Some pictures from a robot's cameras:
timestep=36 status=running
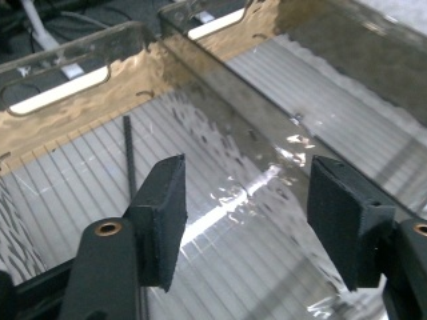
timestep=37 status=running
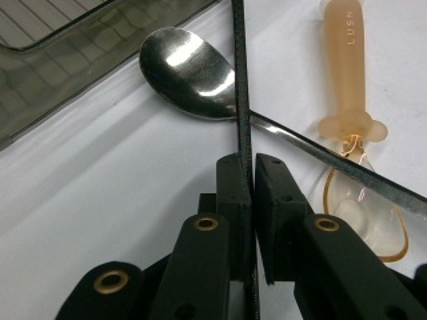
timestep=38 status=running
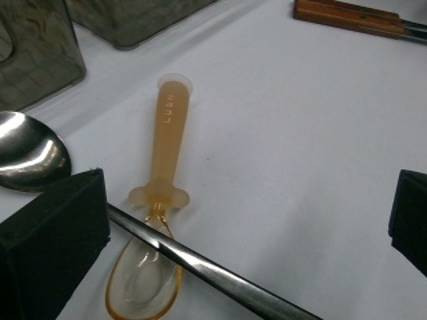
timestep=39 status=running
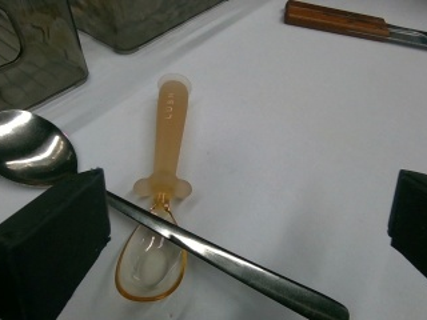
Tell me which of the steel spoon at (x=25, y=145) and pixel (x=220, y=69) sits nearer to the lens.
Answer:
the steel spoon at (x=25, y=145)
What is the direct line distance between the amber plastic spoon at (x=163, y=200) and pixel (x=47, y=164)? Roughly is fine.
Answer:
6cm
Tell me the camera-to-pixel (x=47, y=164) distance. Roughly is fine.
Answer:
14cm
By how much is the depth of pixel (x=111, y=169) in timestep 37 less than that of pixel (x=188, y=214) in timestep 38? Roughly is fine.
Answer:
2cm
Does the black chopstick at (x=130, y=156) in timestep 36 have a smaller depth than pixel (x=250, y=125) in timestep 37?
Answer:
nope
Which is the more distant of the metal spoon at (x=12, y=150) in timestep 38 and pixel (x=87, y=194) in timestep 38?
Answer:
the metal spoon at (x=12, y=150) in timestep 38
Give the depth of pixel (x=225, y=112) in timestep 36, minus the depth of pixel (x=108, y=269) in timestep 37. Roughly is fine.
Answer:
14cm
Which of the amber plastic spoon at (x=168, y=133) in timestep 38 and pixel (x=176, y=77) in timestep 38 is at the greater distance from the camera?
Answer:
pixel (x=176, y=77) in timestep 38
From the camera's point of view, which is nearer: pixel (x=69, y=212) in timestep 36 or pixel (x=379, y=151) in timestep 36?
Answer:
pixel (x=69, y=212) in timestep 36
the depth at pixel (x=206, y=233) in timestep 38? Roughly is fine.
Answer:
13cm
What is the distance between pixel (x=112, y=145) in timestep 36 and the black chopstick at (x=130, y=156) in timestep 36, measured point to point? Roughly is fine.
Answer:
2cm
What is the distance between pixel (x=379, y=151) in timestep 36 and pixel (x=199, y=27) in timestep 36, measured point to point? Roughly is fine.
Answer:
22cm
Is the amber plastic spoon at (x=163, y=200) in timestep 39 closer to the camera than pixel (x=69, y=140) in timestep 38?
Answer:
yep
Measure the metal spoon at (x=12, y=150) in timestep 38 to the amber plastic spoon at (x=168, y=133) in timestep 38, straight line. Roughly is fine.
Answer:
7cm
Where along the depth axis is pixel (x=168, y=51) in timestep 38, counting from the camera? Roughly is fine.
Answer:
21cm
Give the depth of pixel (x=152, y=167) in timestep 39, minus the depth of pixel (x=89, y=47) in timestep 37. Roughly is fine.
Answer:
4cm
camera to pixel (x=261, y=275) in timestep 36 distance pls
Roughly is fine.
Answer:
21cm
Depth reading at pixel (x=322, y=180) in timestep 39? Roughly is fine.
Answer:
16cm
